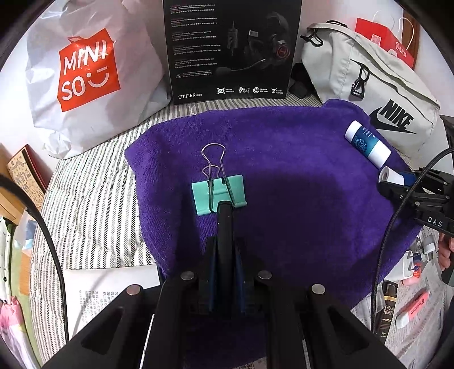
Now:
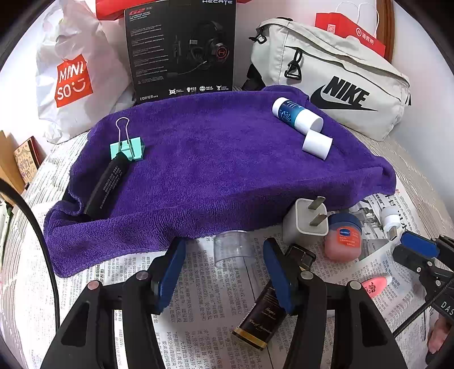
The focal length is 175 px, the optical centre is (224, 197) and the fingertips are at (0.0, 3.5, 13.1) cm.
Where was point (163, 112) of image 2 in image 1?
[240, 127]
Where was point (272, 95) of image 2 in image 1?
[341, 114]
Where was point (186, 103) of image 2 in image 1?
[265, 117]
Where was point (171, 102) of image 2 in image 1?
[247, 114]
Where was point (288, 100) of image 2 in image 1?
[362, 127]
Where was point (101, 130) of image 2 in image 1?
[159, 156]
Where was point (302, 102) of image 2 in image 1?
[368, 127]
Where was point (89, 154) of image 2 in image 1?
[165, 206]
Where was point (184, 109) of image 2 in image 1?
[262, 125]
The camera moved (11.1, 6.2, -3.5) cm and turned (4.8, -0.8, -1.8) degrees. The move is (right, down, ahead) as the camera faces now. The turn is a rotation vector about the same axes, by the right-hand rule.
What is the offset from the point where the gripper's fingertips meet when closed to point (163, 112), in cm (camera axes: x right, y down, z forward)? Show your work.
In image 1: (240, 127)
Lens distortion: too large to triangulate
Depth ≈ 22.3 cm
Right of the camera ≈ -8.9 cm
Down from the camera ≈ -12.3 cm
Offset = (right, down, depth) - fingertips = (-8.9, -12.3, 22.3) - (0.0, 3.5, 13.1) = (-8.9, -15.8, 9.2) cm
Between the fingers? no
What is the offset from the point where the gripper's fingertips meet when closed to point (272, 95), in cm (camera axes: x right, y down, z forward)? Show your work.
In image 1: (341, 114)
Lens distortion: too large to triangulate
Depth ≈ 24.6 cm
Right of the camera ≈ 8.0 cm
Down from the camera ≈ -16.8 cm
Offset = (right, down, depth) - fingertips = (8.0, -16.8, 24.6) - (0.0, 3.5, 13.1) = (8.0, -20.3, 11.5) cm
Between the fingers? no
